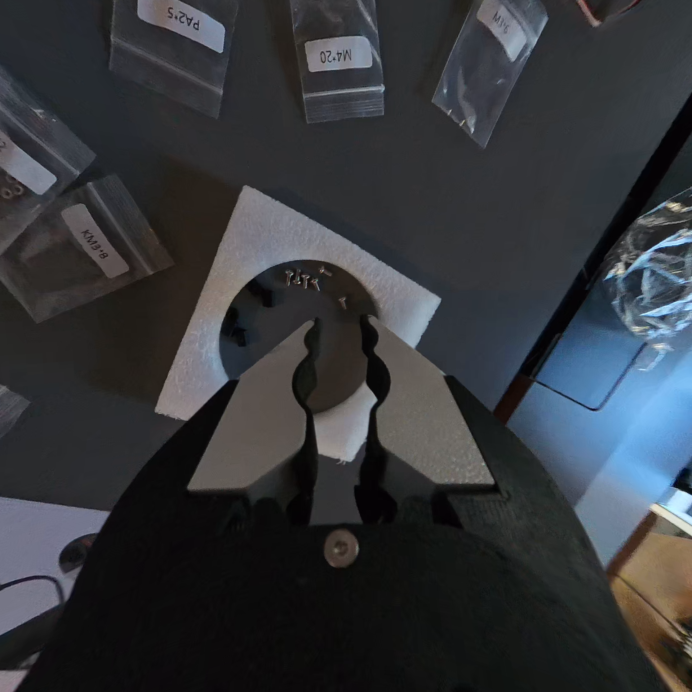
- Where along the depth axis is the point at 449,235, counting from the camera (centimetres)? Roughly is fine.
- 17 cm
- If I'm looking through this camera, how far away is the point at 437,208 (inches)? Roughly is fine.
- 6 in
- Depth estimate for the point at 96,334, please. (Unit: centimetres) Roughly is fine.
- 14 cm
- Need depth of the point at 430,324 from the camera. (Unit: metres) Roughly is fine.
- 0.19 m
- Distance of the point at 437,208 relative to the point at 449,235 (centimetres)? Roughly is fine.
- 2 cm
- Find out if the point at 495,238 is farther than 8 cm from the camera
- Yep
